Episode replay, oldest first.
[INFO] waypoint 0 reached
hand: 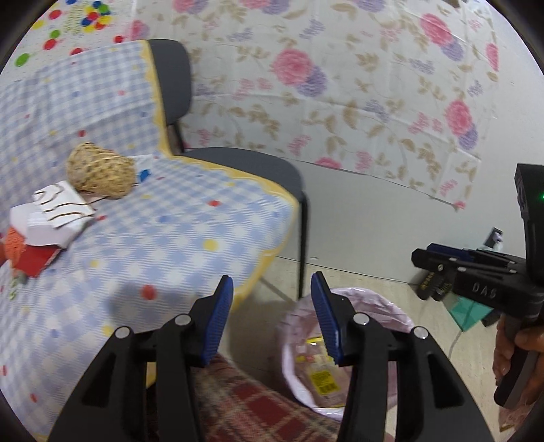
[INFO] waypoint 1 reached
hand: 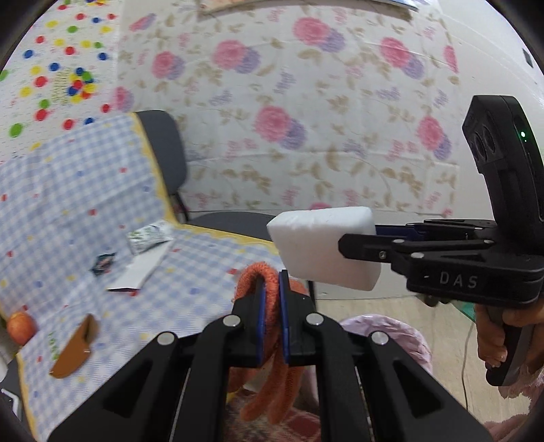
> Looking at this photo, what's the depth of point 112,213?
39.4 cm
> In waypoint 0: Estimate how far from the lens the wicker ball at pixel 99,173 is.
24.2 cm
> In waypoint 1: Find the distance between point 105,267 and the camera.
35.1 cm
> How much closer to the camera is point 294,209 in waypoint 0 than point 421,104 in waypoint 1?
11.5 cm
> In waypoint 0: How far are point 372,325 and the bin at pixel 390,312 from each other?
38.5 cm
